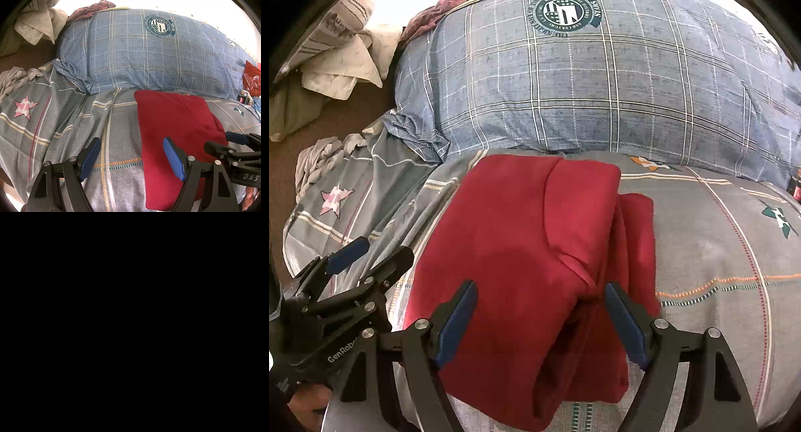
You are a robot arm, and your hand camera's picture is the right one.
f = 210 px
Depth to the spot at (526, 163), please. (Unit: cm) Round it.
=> Somewhere near 18 cm.
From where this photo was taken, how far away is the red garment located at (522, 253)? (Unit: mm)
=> Approximately 124 mm.
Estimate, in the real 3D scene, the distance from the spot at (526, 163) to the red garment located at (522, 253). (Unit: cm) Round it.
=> 9 cm
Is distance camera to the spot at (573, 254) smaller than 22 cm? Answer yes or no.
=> Yes.
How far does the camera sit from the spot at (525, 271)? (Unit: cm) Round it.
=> About 12 cm from the camera.
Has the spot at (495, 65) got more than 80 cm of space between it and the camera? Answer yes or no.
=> No.
